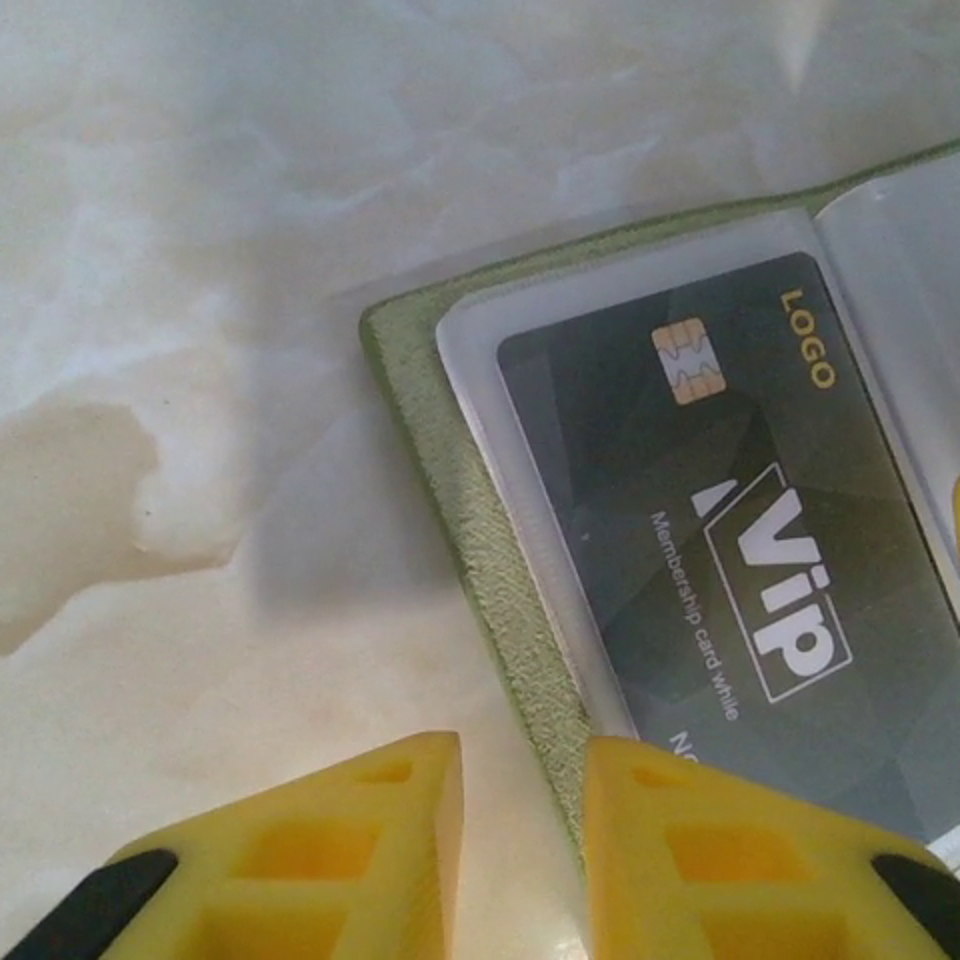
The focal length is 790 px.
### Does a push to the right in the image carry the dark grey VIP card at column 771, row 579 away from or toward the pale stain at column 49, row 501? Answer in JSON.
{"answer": "away from"}

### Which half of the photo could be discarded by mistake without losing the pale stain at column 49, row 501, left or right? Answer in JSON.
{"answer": "right"}

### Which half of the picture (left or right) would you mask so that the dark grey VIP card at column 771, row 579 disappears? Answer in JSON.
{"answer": "right"}

